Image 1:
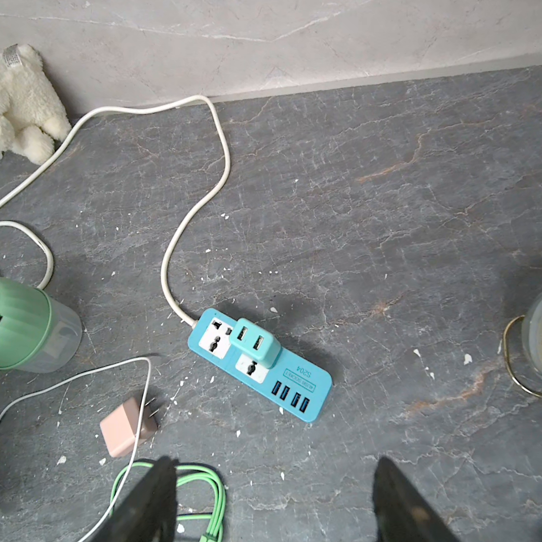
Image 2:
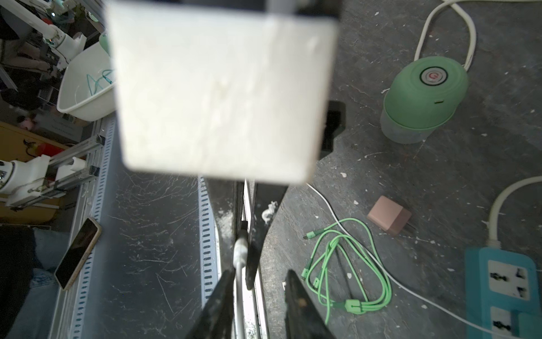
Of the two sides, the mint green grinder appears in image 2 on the right.
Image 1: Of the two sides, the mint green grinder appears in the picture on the left.
